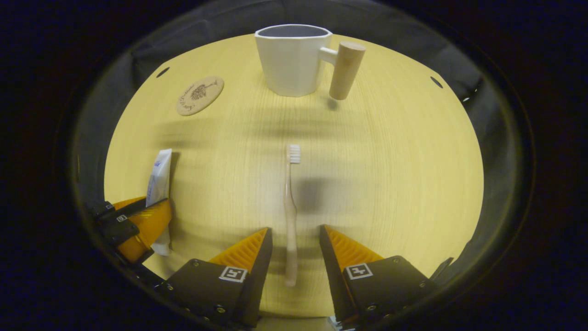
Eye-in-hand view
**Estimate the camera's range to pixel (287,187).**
About 6.1 inches.

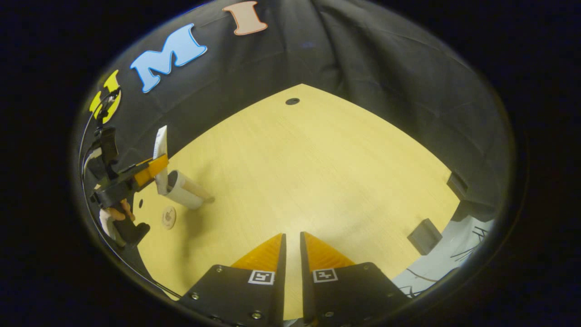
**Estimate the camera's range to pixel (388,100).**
About 17.7 inches.

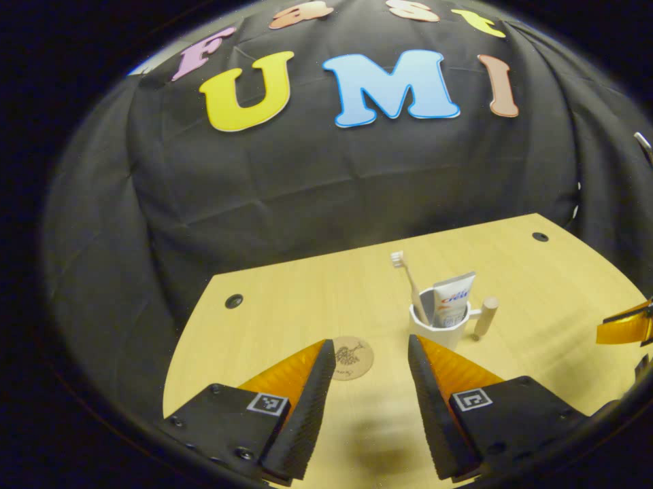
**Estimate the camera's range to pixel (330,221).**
About 26.4 inches.

